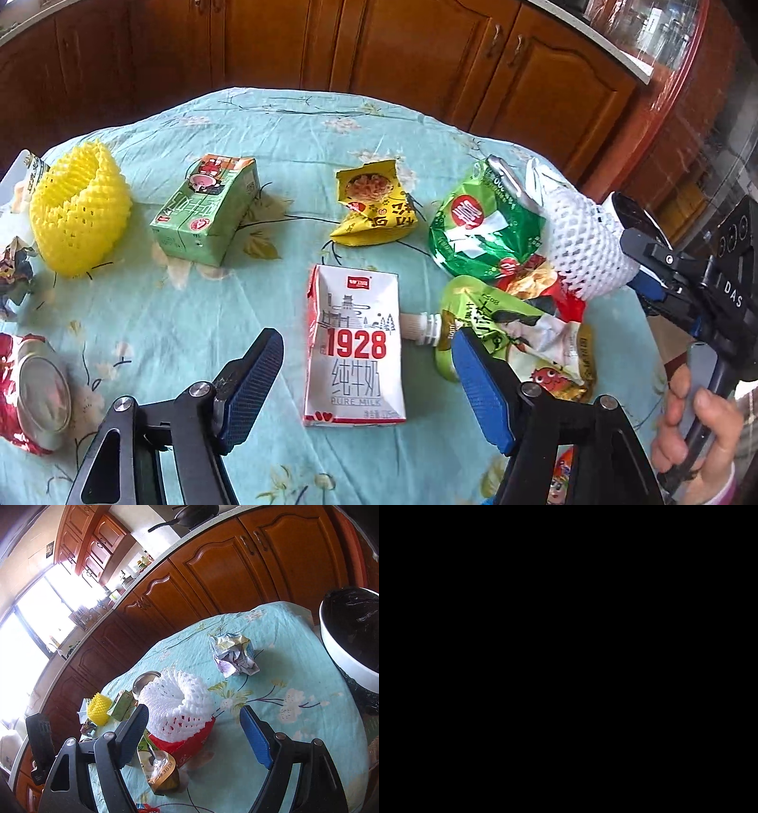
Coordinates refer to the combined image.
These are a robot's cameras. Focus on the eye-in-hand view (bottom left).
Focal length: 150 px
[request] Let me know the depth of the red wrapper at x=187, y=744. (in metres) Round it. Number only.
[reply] 0.15
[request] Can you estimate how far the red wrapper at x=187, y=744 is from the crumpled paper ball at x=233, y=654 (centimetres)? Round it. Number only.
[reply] 13
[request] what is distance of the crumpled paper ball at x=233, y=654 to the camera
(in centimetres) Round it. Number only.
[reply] 19
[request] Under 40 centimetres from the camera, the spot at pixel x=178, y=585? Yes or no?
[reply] no
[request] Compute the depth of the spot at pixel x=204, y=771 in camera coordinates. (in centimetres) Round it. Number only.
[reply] 14
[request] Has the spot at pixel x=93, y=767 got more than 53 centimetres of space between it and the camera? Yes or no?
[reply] no
